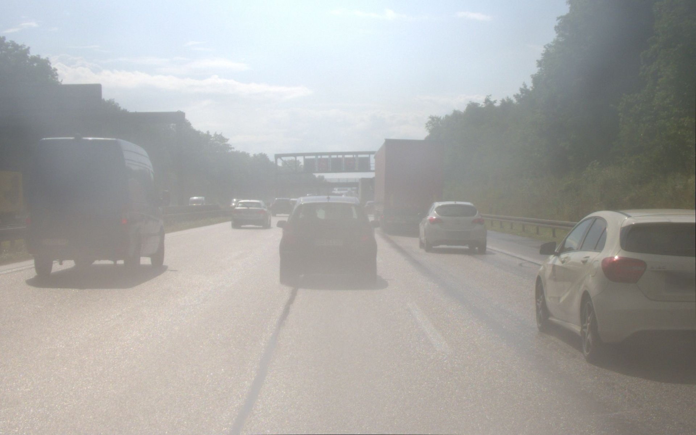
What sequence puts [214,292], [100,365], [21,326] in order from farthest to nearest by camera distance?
1. [214,292]
2. [21,326]
3. [100,365]

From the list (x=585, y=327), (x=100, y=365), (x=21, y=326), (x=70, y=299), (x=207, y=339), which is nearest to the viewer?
(x=100, y=365)

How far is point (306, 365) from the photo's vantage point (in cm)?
1169

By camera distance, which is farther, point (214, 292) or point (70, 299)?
point (214, 292)

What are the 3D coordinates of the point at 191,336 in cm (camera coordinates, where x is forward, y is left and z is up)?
(1379, 172, -136)

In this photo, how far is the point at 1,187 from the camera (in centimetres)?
7601

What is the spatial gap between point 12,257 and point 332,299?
12.4 metres

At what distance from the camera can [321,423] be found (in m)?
8.44

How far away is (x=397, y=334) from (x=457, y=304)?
423cm

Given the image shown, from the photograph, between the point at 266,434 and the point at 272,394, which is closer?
the point at 266,434

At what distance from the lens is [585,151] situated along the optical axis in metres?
72.2

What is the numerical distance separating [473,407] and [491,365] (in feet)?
7.40

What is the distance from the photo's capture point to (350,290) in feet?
69.1

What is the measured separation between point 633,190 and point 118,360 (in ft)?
155

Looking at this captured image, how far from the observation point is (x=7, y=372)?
36.1ft

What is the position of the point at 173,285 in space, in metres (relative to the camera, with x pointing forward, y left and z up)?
(21.65, 3.01, -1.25)

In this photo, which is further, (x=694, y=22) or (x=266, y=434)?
(x=694, y=22)

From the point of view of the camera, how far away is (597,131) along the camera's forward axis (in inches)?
2789

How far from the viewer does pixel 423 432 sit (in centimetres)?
824

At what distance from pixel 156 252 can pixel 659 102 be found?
40.3 meters

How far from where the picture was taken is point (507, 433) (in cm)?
815

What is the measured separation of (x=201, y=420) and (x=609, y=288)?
13.5ft

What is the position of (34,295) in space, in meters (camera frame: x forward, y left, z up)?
(19.10, 4.79, -1.26)
